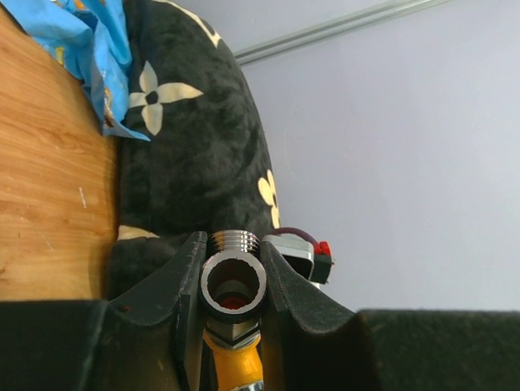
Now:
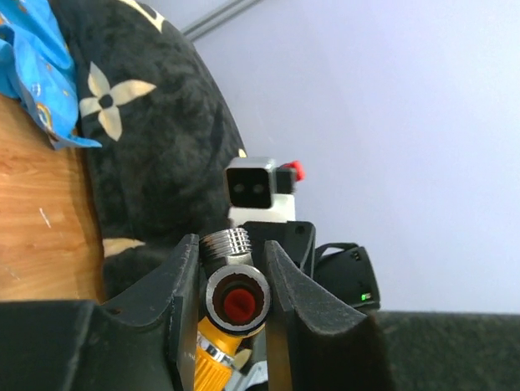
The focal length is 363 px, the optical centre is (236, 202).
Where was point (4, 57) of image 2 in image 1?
[82, 40]
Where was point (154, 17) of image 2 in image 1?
[212, 34]
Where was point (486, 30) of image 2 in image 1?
[511, 114]
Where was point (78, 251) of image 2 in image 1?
[103, 237]
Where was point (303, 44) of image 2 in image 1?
[340, 91]
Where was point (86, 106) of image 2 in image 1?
[133, 100]
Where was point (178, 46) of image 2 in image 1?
[229, 63]
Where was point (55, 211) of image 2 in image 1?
[92, 193]
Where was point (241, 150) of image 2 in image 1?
[269, 170]
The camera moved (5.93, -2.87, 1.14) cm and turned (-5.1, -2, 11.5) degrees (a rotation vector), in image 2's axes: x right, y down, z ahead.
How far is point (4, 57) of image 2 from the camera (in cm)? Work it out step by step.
Match in image 1: (82, 40)
Lens distortion: small
With the camera's turn undone = (82, 40) rotated by (5.1, 2, -11.5) degrees = (58, 37)
Parallax in x = 58 - 4 = 54 px
Pixels from centre = 58 - 236 = -178 px
Depth = (focal length · move right - pixels from centre · move ahead) / parallax = (363 · 5.93 - (-178) · 1.14) / 54 = (2152.59 - (-202.92)) / 54 = 2355.51 / 54 = 43.6 cm
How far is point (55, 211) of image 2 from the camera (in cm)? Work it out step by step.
Match in image 1: (92, 193)
Lens distortion: small
With the camera's turn undone = (92, 193) rotated by (5.1, 2, -11.5) degrees = (104, 188)
Parallax in x = 104 - 55 = 49 px
Pixels from centre = 104 - 236 = -132 px
Depth = (focal length · move right - pixels from centre · move ahead) / parallax = (363 · 5.93 - (-132) · 1.14) / 49 = (2152.59 - (-150.48)) / 49 = 2303.07 / 49 = 47.0 cm
